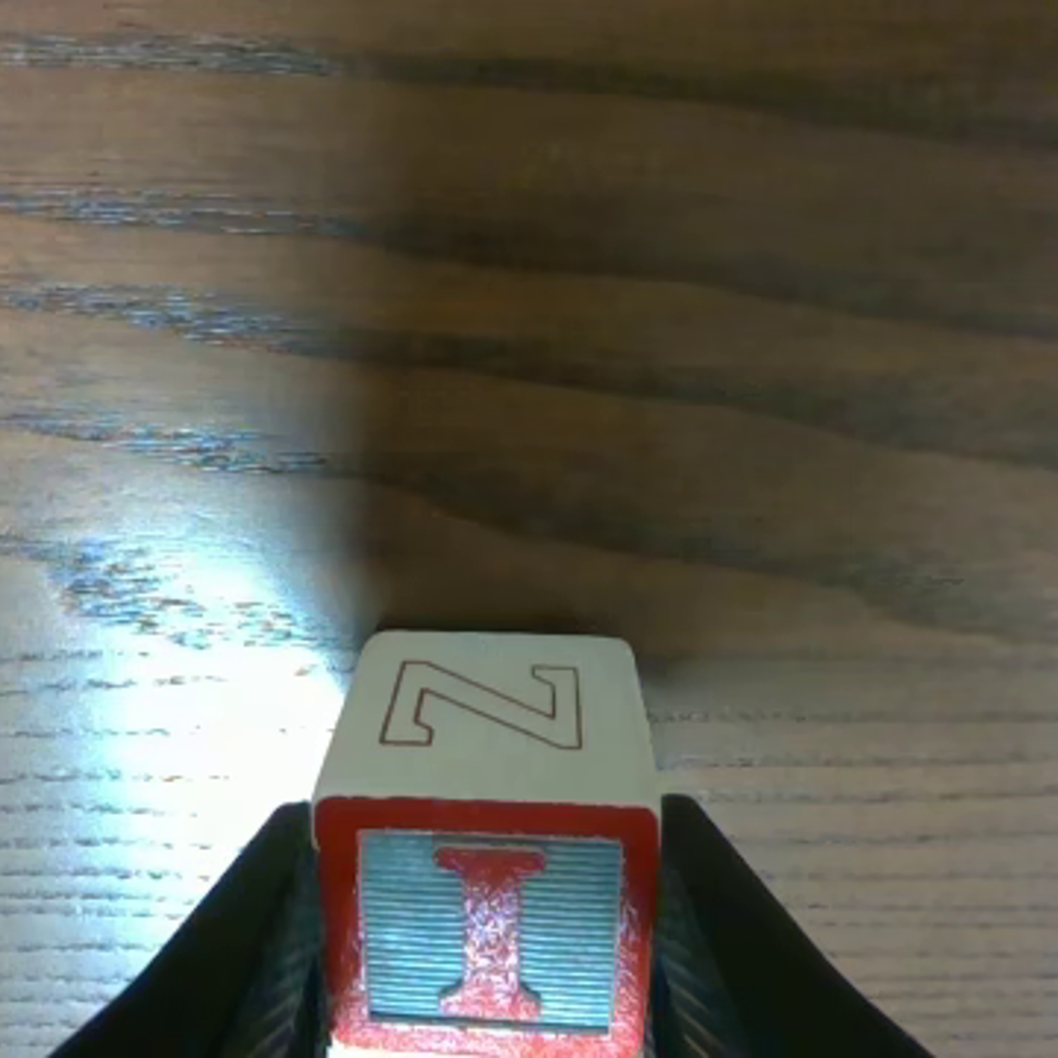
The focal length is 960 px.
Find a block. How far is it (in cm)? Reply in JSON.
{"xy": [489, 792], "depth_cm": 8.0}
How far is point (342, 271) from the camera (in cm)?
9.9
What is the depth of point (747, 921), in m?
0.071
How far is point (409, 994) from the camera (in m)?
0.083
